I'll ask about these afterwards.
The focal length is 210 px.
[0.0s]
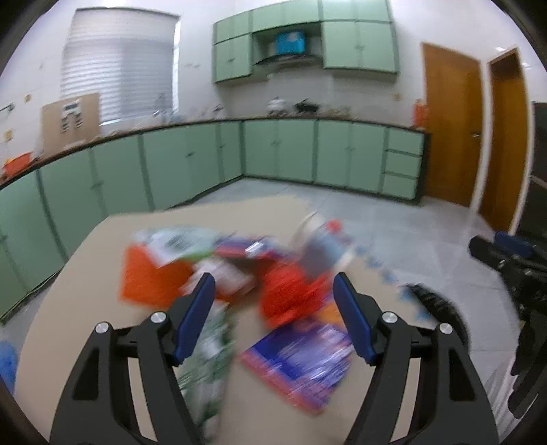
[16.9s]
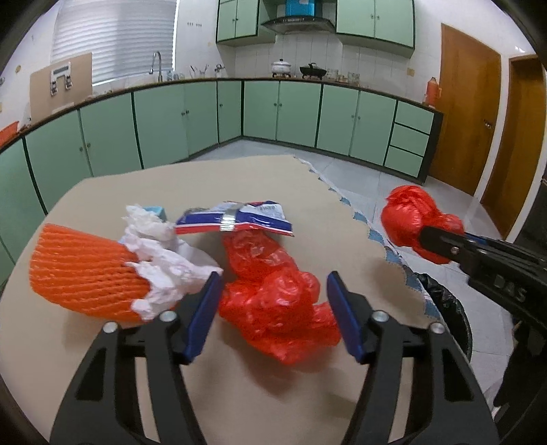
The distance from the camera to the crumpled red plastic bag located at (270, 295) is 0.1 meters.
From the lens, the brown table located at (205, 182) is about 0.3 meters away.
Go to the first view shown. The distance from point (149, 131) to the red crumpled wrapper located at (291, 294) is 1.7 meters.
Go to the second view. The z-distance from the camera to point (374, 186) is 1.5 meters.
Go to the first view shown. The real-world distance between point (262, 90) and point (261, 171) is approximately 1.3 meters.
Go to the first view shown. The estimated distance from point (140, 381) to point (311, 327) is 0.2 meters.
